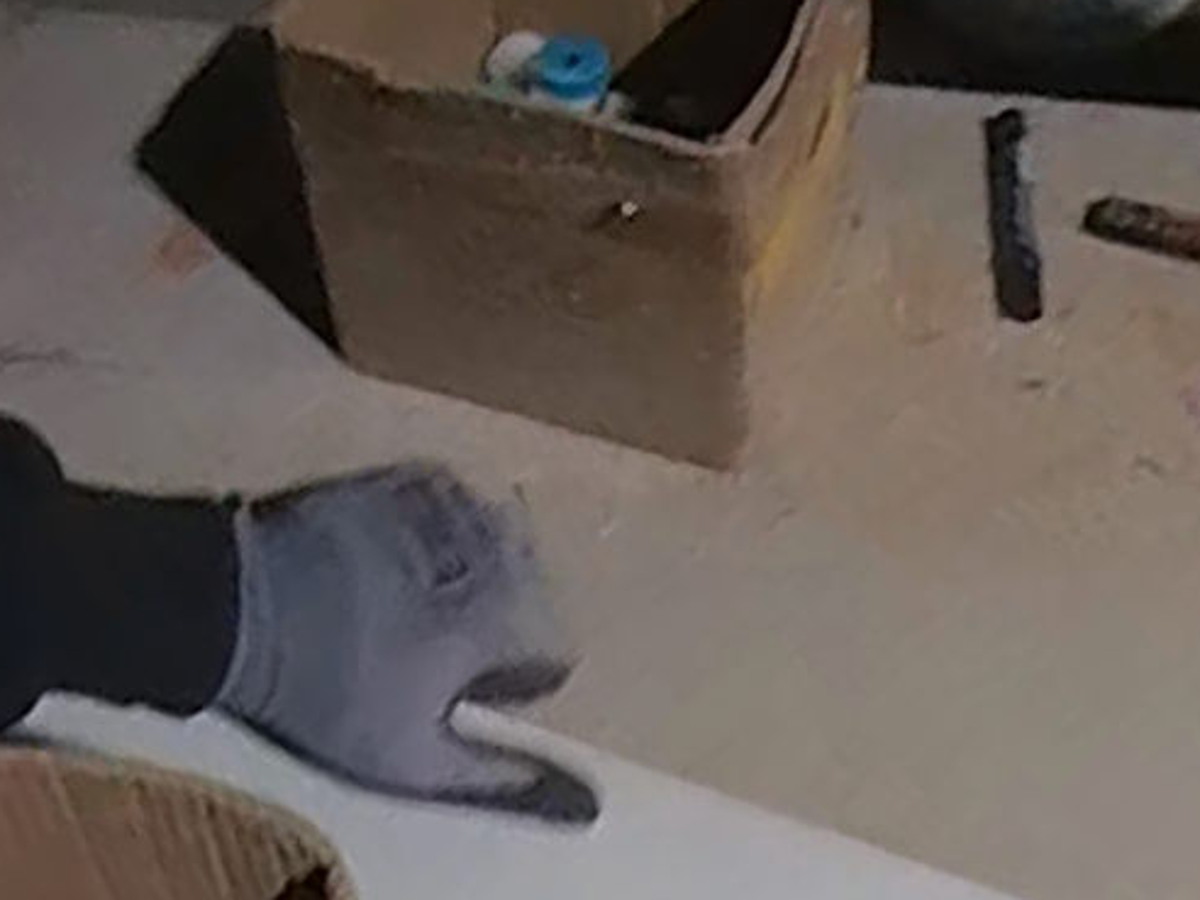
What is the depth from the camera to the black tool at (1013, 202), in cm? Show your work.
Edges: (1005, 108), (1020, 322)
Real size parallel to the image plane: about 10.0 cm
Size in the image = sqrt((1020 - 1005)^2 + (322 - 108)^2) = 215 px
Focal length: about 1680 px
Depth = focal length * real size / size in the image = 1680 * 10.0 / 215 = 78.1 cm
